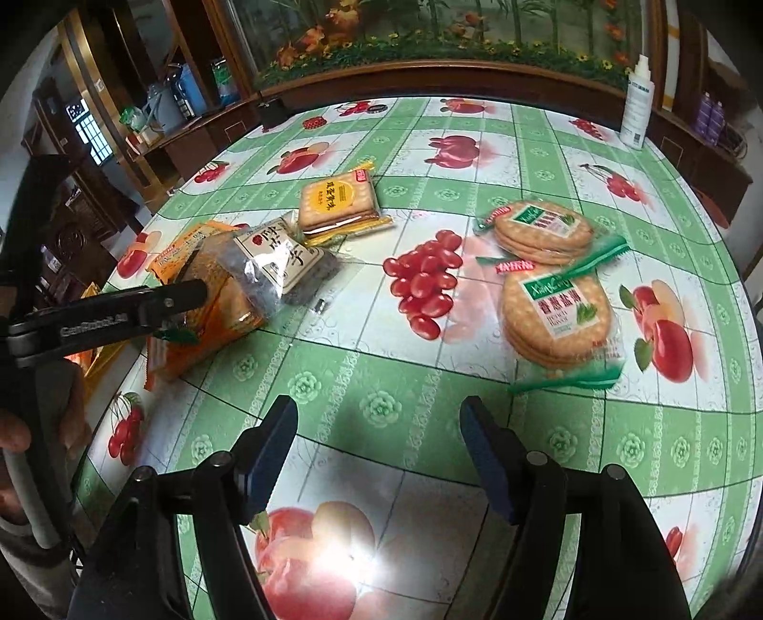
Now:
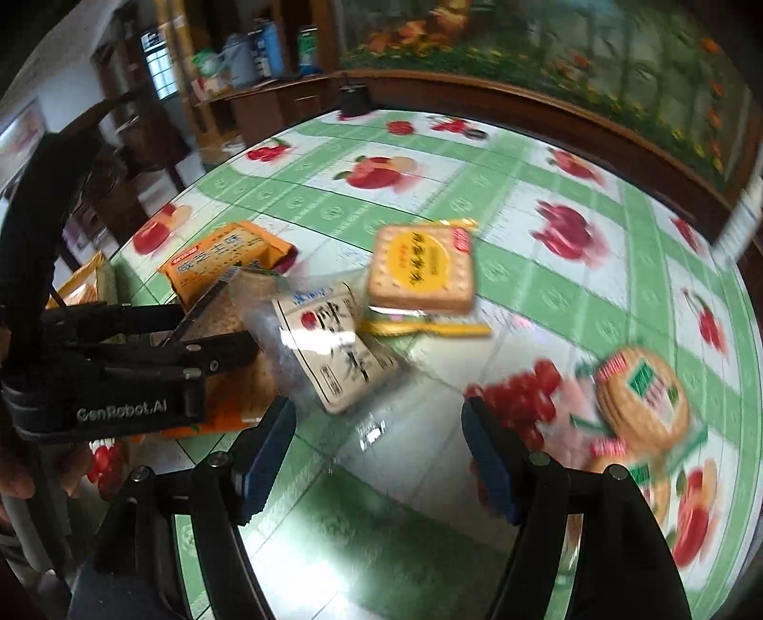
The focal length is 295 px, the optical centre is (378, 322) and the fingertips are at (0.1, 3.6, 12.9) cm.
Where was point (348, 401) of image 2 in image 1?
[293, 281]
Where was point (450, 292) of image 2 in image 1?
[355, 206]
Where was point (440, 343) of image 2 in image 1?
[358, 242]
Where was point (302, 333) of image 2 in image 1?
[255, 248]
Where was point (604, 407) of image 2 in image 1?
[502, 243]
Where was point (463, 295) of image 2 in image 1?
[365, 205]
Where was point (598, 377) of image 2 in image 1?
[489, 225]
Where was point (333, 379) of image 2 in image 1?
[280, 270]
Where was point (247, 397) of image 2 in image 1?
[227, 312]
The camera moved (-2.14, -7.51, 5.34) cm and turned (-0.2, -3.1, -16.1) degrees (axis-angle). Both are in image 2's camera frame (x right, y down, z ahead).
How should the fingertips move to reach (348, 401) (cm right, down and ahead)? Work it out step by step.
In image 1: (293, 281)
Lens distortion: small
Corrected for the turn = (293, 281) rotated by (0.2, 3.1, 16.1) degrees = (324, 261)
Disparity in y = 261 - 401 = -140 px
Pixels from centre = 261 - 322 = -61 px
Depth = (focal length × move down - pixels from centre × move ahead) / disparity = (295 × (-7.51) - (-61) × 5.34) / (-140) = (-2215.45 - (-325.74)) / (-140) = -1889.71 / (-140) = 13.5 cm
Right of the camera = (x - centre x) × depth / focal length = (348 - 378) × 13.5 / 295 = -1.4 cm
Down from the camera = (y - centre y) × depth / focal length = (401 - 322) × 13.5 / 295 = 3.6 cm
From the fingertips = (right, down, depth) - fingertips = (-1.4, 3.6, 13.5) - (0.1, 3.6, 12.9) = (-1.5, 0.0, 0.6) cm
Would the fingertips close on that exact spot? maybe
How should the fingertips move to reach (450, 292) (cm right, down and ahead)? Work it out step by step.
In image 1: (355, 206)
Lens distortion: too large to triangulate
Depth ≈ 16.6 cm
Right of the camera = (x - centre x) × depth / focal length = (450 - 378) × 16.6 / 295 = 4.1 cm
Down from the camera = (y - centre y) × depth / focal length = (292 - 322) × 16.6 / 295 = -1.7 cm
From the fingertips = (right, down, depth) - fingertips = (4.1, -1.7, 16.6) - (0.1, 3.6, 12.9) = (4.0, -5.3, 3.7) cm
Would the fingertips close on that exact spot? no
